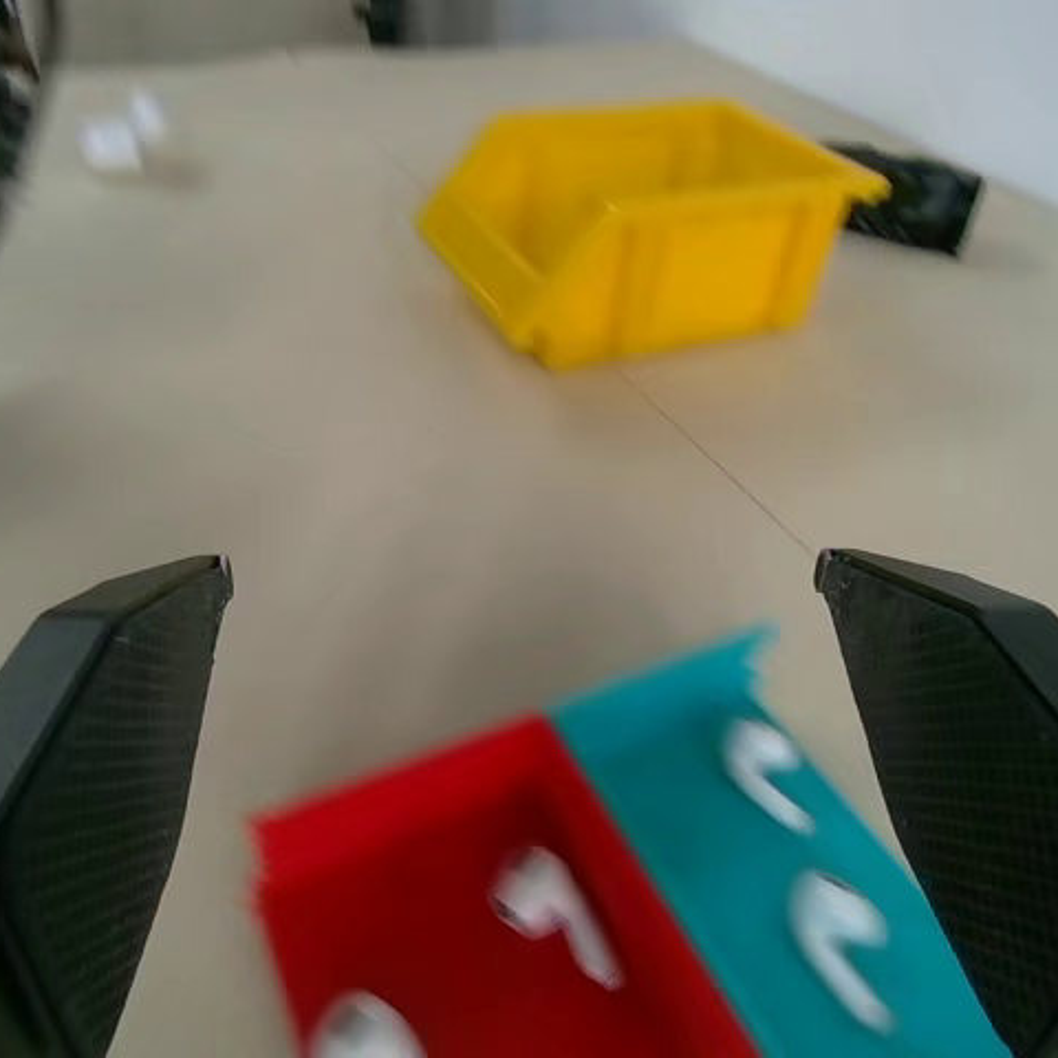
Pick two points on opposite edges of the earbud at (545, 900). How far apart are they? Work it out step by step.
Physical size ≈ 3.1 cm
Opposite edges: (505, 870), (609, 948)
Size in pixels = sqrt((609 - 505)^2 + (948 - 870)^2) = 130 px
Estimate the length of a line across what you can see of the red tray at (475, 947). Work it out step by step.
Physical size ≈ 8.7 cm
Opposite edges: (292, 1015), (648, 885)
Size in pixels = sqrt((648 - 292)^2 + (1015 - 885)^2) = 379 px
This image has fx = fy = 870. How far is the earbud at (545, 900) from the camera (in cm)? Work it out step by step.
Depth = focal length * physical size / size in pixels = 870 * 3.1 / 130 = 20.7 cm
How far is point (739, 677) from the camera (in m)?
0.258
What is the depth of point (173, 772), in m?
0.082
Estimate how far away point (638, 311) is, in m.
0.398
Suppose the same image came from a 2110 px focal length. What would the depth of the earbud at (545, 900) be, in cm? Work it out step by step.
Depth = focal length * physical size / size in pixels = 2110 * 3.1 / 130 = 50.3 cm
